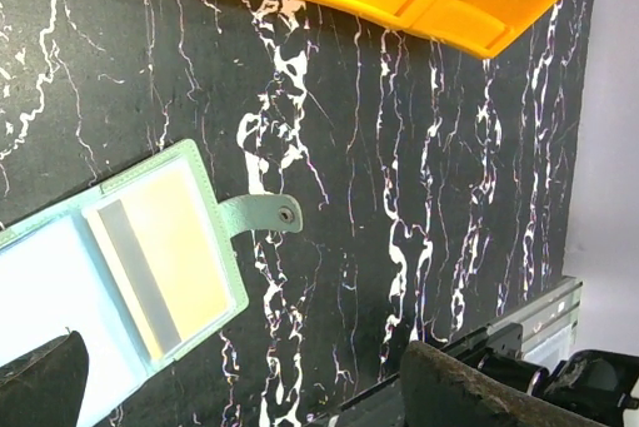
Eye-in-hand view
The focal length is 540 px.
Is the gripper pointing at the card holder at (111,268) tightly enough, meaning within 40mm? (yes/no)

no

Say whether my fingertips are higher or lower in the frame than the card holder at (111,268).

The fingertips are lower in the frame.

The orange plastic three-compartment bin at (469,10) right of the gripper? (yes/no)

yes

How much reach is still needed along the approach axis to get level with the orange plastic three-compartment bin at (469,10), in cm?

Estimated 28cm.

